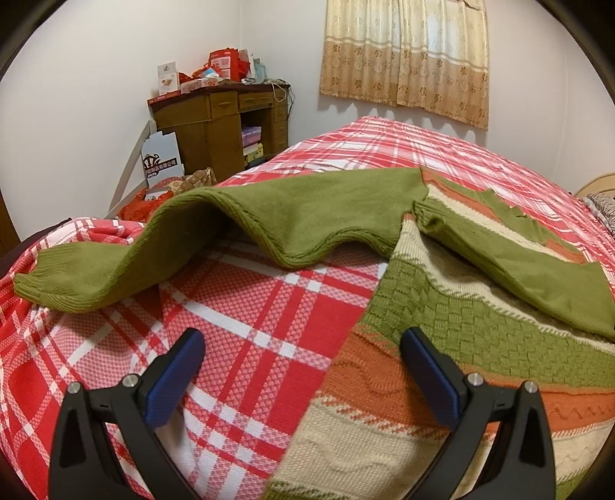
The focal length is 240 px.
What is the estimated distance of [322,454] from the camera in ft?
0.215

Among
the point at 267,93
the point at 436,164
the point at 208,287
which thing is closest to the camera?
the point at 208,287

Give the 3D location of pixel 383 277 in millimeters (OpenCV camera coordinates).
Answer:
(47, 9, 126)

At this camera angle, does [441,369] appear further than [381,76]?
No

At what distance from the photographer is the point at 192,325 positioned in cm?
11.1

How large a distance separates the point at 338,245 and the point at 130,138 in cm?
175.1

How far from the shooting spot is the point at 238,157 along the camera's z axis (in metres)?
1.524

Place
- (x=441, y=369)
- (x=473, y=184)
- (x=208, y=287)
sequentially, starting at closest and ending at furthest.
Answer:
(x=441, y=369)
(x=208, y=287)
(x=473, y=184)

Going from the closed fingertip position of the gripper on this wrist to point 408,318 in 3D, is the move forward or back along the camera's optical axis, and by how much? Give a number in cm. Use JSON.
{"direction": "back", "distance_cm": 2.0}

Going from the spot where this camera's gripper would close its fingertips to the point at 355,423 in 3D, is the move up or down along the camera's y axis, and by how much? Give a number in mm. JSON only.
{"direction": "down", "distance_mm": 29}

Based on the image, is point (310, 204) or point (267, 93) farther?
point (267, 93)

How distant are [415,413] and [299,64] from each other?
2.501 m

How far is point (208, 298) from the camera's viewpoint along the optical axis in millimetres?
127

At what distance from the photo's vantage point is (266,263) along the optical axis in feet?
0.492

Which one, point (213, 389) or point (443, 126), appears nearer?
point (213, 389)

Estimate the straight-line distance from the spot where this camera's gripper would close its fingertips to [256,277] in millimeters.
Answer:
38

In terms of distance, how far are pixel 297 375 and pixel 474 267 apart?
0.146 m

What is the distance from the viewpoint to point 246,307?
0.124m

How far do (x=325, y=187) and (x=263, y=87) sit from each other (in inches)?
73.49

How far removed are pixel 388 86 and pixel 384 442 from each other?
2.213 m

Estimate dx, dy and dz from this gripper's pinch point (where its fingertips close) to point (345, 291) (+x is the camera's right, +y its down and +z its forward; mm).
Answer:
(26, -18, 2)

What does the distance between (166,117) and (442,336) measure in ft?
5.946

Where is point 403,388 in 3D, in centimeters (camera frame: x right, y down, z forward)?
(4.6, 5.7, 8.7)

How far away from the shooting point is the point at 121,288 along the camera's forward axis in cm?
9.8

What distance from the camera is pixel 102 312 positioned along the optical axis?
0.369ft

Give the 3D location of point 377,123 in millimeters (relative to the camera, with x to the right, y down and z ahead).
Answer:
(332, -599, 851)

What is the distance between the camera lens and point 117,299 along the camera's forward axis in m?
0.100
